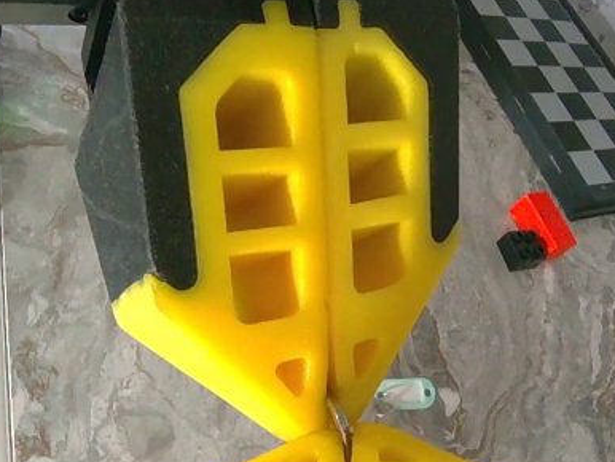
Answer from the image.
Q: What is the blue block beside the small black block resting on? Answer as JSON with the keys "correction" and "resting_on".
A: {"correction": "The block beside the small black one is red, not blue.", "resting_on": "a marbled grey surface"}
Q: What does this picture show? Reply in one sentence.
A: A yellow gripper with cut-out holes is seen from above over a marbled grey surface, with a few small objects and part of a checkered board nearby.
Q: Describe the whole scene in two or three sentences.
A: Yellow gripper fingers with dark backing fill the middle of the view, with a shiny curved piece of metal at their tips and a small pale greenish tag-like item next to it. To the right, a red block and a black block sit together on a marbled grey surface. Part of a checkered board with a dark border lies in the upper right corner.
Q: How much distance separates the camera from the point seen at (405, 392)? No need to be exact.
A: 45 centimetres.
Q: What depth would a depth sensor at the camera report for point (113, 35)? No need to be exact.
A: 8 centimetres.
Q: Of the two, point (612, 195) and point (236, 453), which is closest to the camera?
A: Point (236, 453).
